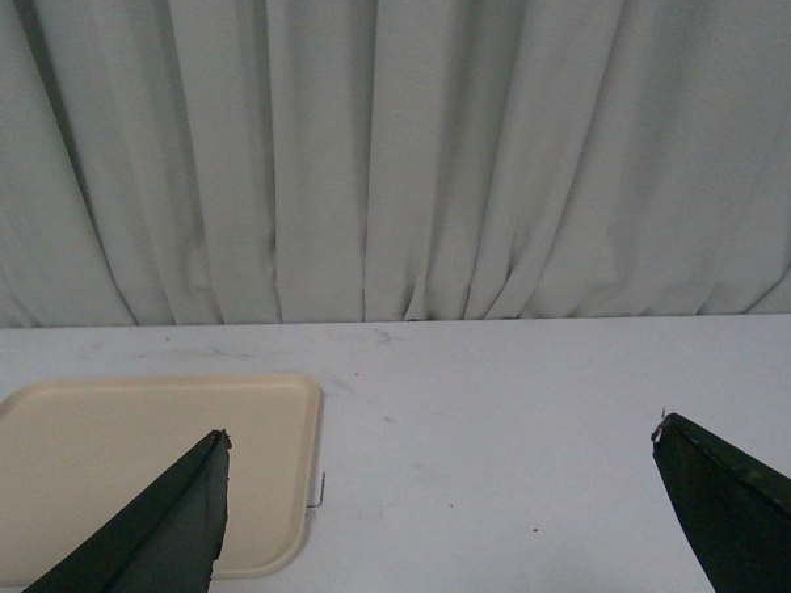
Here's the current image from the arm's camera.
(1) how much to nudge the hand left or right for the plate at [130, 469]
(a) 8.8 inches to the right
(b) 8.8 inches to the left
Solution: b
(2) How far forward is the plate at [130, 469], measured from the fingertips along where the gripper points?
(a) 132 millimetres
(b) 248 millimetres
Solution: b
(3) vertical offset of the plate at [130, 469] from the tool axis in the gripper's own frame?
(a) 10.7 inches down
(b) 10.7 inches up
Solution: a
